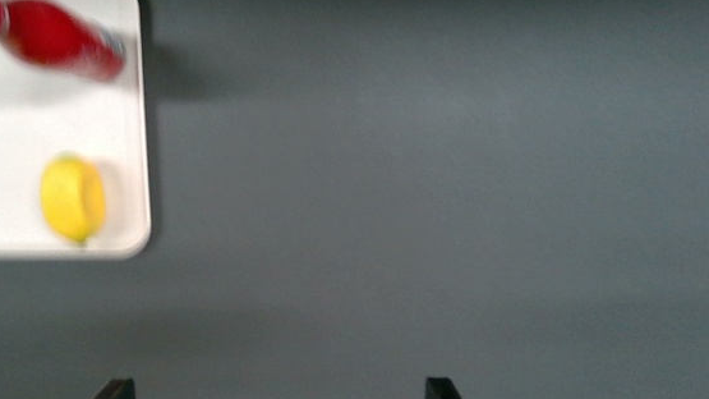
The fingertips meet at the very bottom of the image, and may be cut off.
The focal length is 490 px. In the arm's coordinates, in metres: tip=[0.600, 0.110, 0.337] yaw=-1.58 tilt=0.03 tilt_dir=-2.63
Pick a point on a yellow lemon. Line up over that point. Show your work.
Yellow lemon: at (74, 197)
Where the gripper would land: (293, 220)
Gap right in the image: about -0.191 m
Gap up in the image: about 0.032 m
Image right, in the arm's axes = (cos(yaw), sin(yaw)) = (cos(-1.58), sin(-1.58)) = (-0.009, -1.000)
Image up, in the arm's axes = (-sin(yaw), cos(yaw)) = (1.000, -0.009)
Move = gap right * image right + gap up * image up = -0.191 * (-0.009, -1.000) + 0.032 * (1.000, -0.009) = (0.034, 0.191) m
New position = tip + move = (0.600, 0.110) + (0.034, 0.191) = (0.634, 0.301) m
Distance to move = sqrt(0.034^2 + 0.191^2) = 0.194 m
Lined up before the move (within 0.02 m)? 0.194 >= 0.02, so no
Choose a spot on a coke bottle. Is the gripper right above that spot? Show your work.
Coke bottle: at (51, 32)
Where the gripper would land: (293, 220)
Gap right in the image: about -0.161 m
Gap up in the image: about 0.156 m
Image right, in the arm's axes = (cos(yaw), sin(yaw)) = (cos(-1.58), sin(-1.58)) = (-0.009, -1.000)
Image up, in the arm's axes = (-sin(yaw), cos(yaw)) = (1.000, -0.009)
Move = gap right * image right + gap up * image up = -0.161 * (-0.009, -1.000) + 0.156 * (1.000, -0.009) = (0.157, 0.160) m
New position = tip + move = (0.600, 0.110) + (0.157, 0.160) = (0.757, 0.270) m
Distance to move = sqrt(0.157^2 + 0.160^2) = 0.224 m
Lined up (within 0.02 m)? 0.224 >= 0.02, so no
